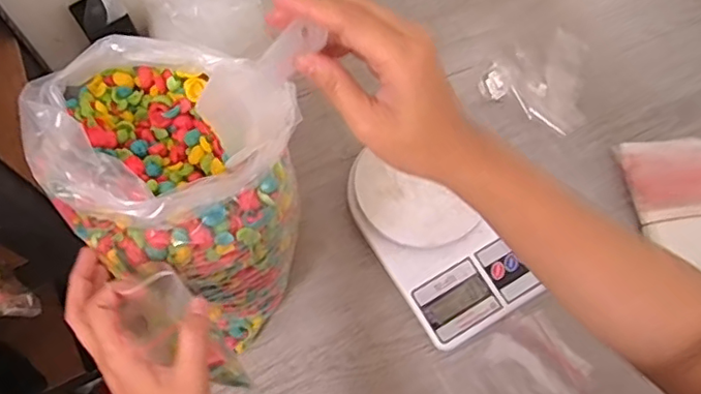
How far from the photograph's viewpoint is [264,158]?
1.340 feet

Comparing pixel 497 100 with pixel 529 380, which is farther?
pixel 497 100

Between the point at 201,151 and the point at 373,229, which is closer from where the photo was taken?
the point at 201,151

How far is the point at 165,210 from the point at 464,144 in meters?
0.187

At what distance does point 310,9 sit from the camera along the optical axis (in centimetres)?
28.3

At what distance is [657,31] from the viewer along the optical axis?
752 mm

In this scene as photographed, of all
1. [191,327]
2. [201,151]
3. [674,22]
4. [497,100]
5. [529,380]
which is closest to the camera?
[191,327]

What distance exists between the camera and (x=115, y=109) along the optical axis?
458 millimetres

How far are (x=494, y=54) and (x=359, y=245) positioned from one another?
272mm

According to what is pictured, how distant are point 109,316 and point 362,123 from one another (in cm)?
19.9

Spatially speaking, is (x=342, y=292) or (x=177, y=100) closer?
(x=177, y=100)

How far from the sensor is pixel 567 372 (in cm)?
57.3

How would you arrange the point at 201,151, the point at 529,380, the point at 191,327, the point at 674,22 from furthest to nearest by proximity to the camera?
the point at 674,22 > the point at 529,380 > the point at 201,151 > the point at 191,327

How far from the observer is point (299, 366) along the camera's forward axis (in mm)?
581

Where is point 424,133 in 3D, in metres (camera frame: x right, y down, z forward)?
(0.037, -0.033, 0.305)

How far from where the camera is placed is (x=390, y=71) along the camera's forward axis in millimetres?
288

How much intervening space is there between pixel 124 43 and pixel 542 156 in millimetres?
466

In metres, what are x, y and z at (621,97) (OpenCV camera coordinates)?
(0.314, -0.117, 0.704)

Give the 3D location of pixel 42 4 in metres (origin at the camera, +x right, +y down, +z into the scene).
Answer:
(-0.363, -0.226, 0.657)

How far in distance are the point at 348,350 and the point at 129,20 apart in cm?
46.5

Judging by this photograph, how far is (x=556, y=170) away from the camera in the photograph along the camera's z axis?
26.29 inches

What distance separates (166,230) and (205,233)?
0.084ft

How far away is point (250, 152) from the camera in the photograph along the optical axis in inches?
15.73
